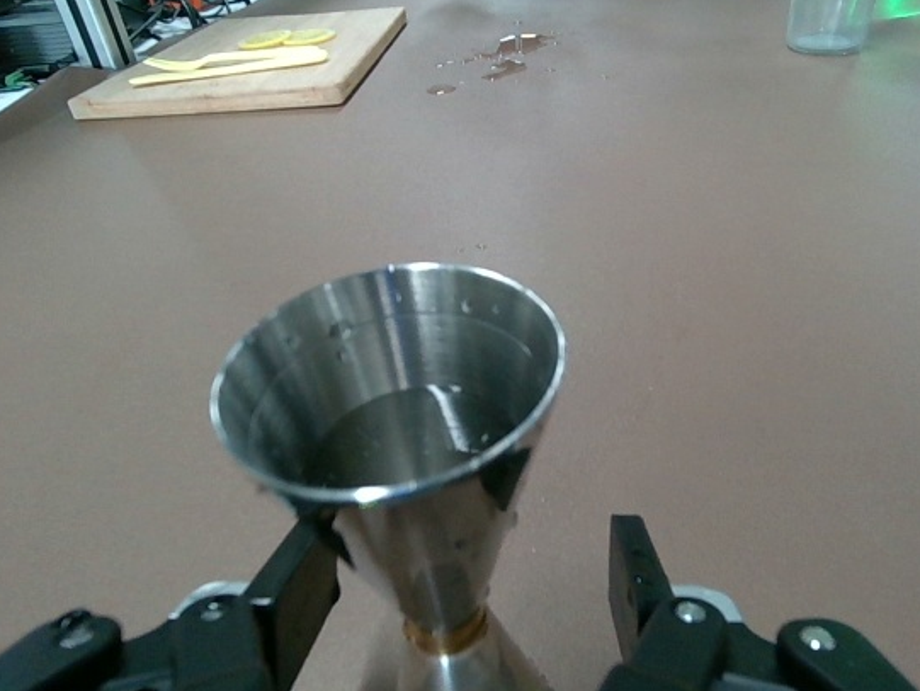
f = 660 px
Test item: indicate whether the jigger near <391, 387> is located left or right of the gripper.

left

